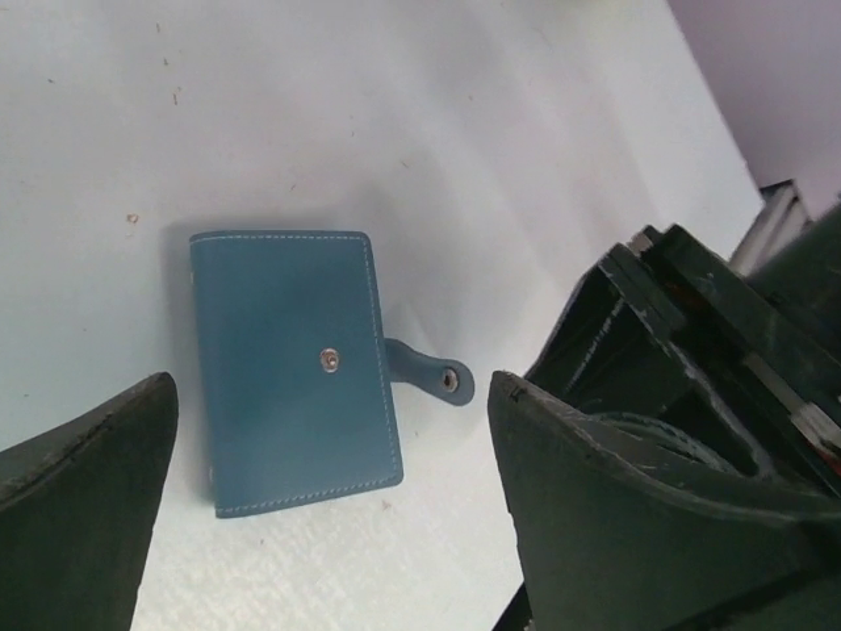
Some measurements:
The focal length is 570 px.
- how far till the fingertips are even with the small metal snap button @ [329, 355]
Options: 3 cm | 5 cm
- 5 cm
